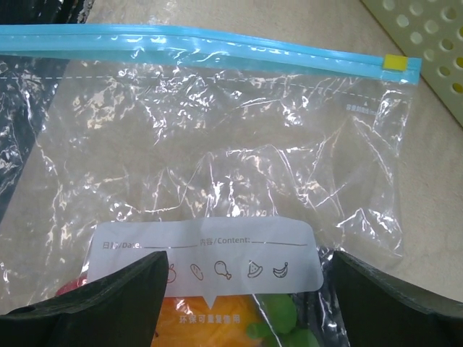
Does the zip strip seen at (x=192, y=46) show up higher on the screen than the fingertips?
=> yes
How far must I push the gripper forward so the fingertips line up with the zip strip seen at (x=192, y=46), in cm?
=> ~8.6 cm
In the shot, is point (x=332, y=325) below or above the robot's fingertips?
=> below
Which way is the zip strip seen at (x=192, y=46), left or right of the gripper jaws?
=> left
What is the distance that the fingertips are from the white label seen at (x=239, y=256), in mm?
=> ~11 mm
